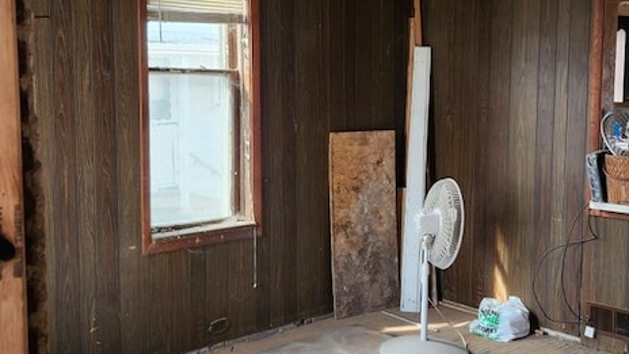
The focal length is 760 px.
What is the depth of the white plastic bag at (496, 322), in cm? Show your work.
Endpoints: (469, 325), (531, 325)
Physical size ≈ 39.1 cm
Size in the image = 531 - 469 = 62 px
Distance = focal length * physical size / size in the image = 760 * 39.1 / 62 = 479.3 cm
